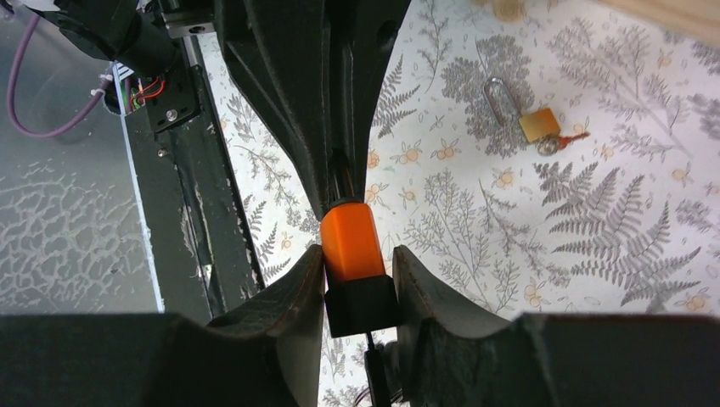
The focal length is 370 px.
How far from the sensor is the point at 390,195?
37.5cm

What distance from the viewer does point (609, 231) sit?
31.8 cm

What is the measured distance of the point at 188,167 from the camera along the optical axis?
445mm

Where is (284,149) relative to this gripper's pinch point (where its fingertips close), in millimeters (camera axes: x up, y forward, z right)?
(44, 10, -33)

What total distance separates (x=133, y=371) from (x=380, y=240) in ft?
1.118

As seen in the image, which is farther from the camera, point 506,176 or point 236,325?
point 506,176

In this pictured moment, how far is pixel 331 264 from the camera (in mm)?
121

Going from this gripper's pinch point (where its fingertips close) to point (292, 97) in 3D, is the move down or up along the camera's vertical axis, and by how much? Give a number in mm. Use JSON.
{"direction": "up", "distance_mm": 52}

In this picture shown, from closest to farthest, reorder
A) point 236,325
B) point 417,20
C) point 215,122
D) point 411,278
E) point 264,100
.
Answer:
point 236,325 → point 411,278 → point 264,100 → point 417,20 → point 215,122

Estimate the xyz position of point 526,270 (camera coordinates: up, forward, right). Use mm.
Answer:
(-56, 329, 147)

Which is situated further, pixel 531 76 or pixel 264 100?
pixel 531 76

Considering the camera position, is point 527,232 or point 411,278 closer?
point 411,278

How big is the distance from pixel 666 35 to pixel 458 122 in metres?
0.201

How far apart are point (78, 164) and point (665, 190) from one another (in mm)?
674

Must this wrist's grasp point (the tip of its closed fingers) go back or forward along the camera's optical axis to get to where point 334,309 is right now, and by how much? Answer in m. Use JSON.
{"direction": "back", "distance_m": 0.035}

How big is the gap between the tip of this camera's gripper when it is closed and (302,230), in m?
0.252

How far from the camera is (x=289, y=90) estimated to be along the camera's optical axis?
4.36 inches

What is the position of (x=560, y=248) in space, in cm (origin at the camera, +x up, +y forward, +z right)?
(-3.6, 32.5, 17.6)

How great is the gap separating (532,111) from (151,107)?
454 mm

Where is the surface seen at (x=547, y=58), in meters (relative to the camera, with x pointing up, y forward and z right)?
(0.147, 0.360, 0.182)

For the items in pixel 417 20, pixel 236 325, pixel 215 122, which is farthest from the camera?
pixel 215 122

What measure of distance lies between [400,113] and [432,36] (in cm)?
9.3

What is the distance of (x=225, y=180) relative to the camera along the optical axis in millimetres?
429

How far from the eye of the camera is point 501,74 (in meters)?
0.369

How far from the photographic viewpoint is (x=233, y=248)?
1.342ft

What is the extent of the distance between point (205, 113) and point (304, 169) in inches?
14.26

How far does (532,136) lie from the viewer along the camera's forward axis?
0.339m
